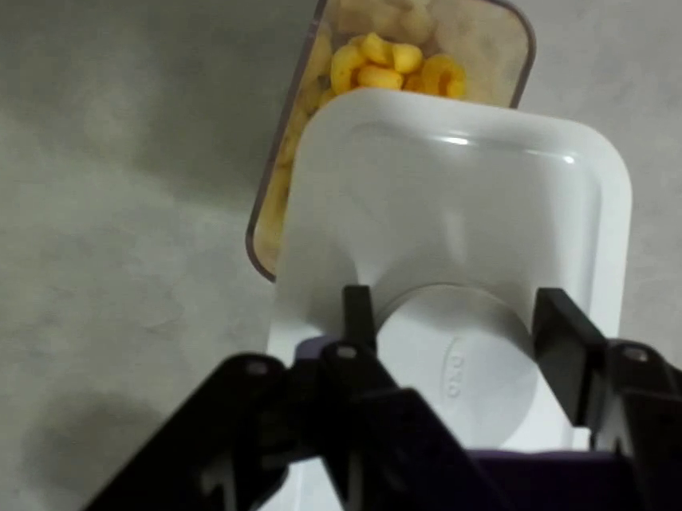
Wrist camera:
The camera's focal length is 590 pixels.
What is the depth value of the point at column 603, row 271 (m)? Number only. 0.18
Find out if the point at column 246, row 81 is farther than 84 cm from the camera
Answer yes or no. no
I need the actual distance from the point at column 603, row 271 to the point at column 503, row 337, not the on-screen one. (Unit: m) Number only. 0.04
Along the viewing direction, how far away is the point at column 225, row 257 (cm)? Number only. 44
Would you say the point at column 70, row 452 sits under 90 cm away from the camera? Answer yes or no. yes
